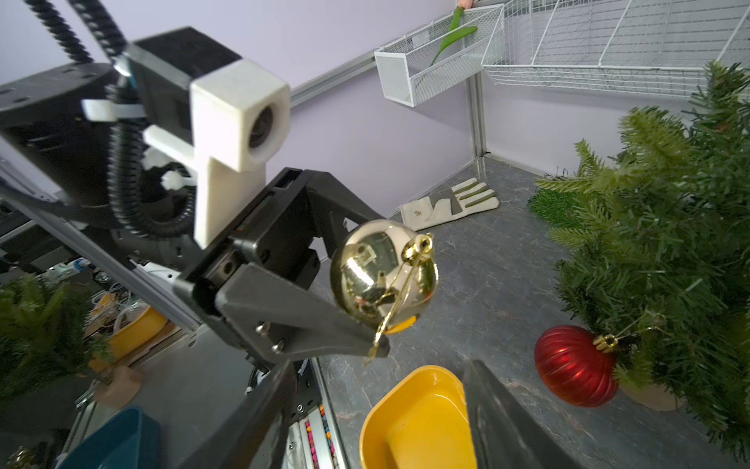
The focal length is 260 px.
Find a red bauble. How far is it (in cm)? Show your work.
Pixel: (574, 368)
Endpoints: (550, 389), (596, 349)
Apparent span = √((596 − 550)² + (389 − 349)²) = 61 px
Actual span ≈ 4.6 cm
Depth = focal length × actual span ÷ apparent span = 260 × 4.6 ÷ 61 = 19.6 cm
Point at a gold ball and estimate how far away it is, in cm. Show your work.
Pixel: (373, 259)
Endpoints: (333, 256), (433, 293)
Apparent span = √((433 − 333)² + (293 − 256)²) = 107 px
Actual span ≈ 5.2 cm
Depth = focal length × actual span ÷ apparent span = 260 × 5.2 ÷ 107 = 12.6 cm
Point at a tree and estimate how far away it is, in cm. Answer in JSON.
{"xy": [652, 228], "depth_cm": 19.7}
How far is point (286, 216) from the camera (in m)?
0.157
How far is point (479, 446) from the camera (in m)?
0.084
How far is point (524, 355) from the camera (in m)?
0.425
